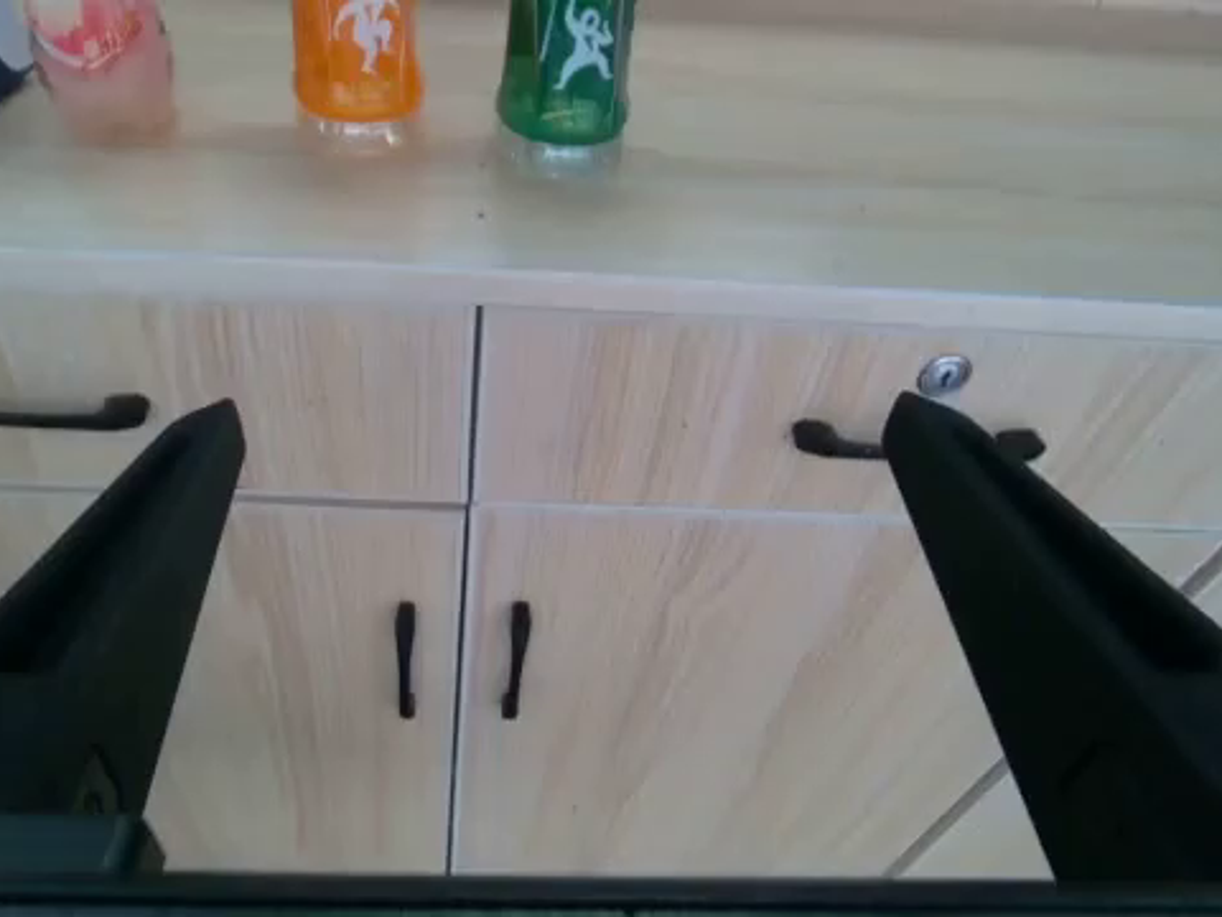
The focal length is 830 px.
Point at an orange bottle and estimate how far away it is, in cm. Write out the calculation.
Location: (362, 85)
Edges: (296, 72), (421, 72)
Size in the image = 421 - 296 = 125 px
True size ~ 6.1 cm
Depth = focal length * true size / size in the image = 830 * 6.1 / 125 = 40.5 cm
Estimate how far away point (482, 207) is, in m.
0.396
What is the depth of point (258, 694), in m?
0.639
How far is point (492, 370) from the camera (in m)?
0.389
